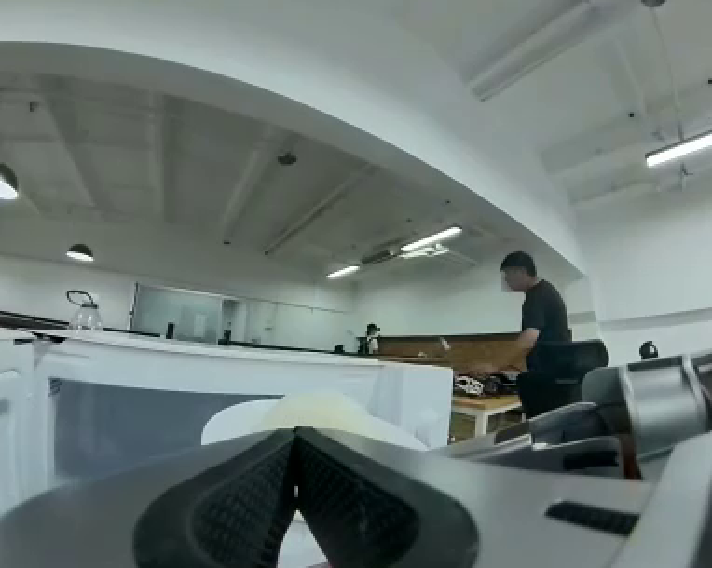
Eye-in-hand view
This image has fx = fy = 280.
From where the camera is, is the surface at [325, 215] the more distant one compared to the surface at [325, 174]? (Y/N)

Y

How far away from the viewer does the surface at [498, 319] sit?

4.68 m

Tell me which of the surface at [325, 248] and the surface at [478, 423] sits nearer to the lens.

the surface at [478, 423]

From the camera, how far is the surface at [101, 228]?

4.26 m

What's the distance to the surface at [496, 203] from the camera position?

2.14 m

